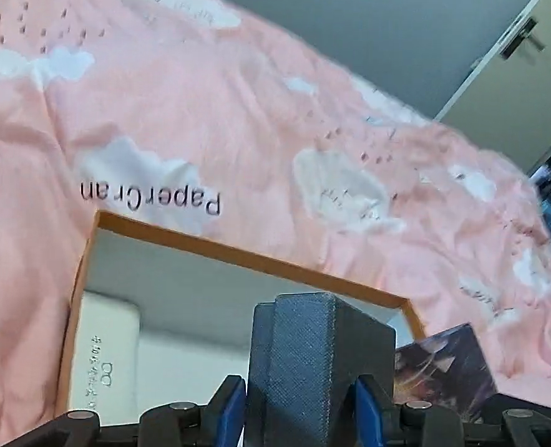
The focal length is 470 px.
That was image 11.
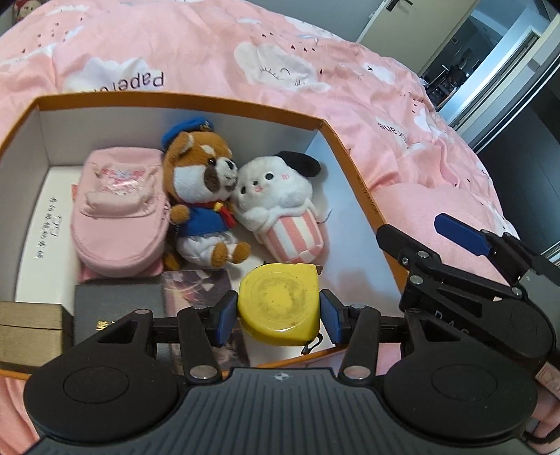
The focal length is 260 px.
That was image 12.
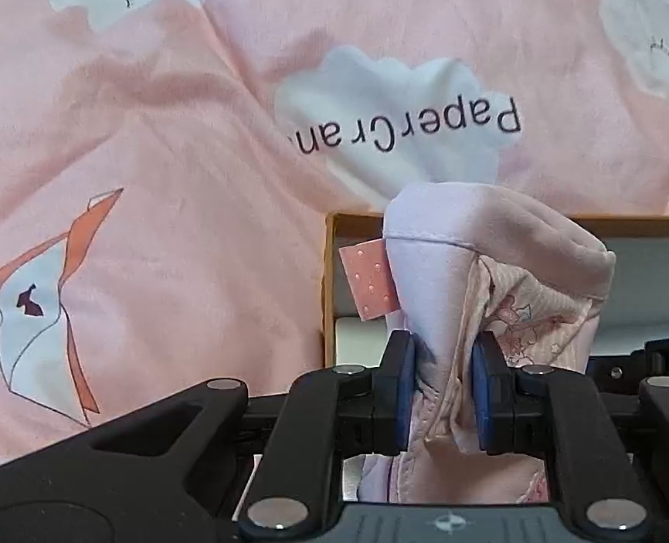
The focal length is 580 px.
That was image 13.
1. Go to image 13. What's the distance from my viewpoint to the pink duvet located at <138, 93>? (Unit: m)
0.349
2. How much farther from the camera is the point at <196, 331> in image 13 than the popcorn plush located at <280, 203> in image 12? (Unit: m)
0.040
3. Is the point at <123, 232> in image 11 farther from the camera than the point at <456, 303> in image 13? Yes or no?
Yes.
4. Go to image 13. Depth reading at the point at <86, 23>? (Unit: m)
0.383
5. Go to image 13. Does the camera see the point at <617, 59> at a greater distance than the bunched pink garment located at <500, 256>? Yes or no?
Yes.
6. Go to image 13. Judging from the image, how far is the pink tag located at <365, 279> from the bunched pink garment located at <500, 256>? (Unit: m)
0.038
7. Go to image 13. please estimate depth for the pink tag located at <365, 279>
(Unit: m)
0.163
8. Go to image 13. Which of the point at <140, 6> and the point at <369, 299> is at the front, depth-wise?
point at <369, 299>
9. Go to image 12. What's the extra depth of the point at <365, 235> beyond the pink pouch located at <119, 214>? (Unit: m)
0.036
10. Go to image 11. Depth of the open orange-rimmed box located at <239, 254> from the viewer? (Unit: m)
0.366
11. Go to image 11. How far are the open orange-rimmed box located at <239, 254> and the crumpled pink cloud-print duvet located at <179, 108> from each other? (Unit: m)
0.242
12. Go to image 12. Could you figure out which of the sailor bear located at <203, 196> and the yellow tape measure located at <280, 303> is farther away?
sailor bear
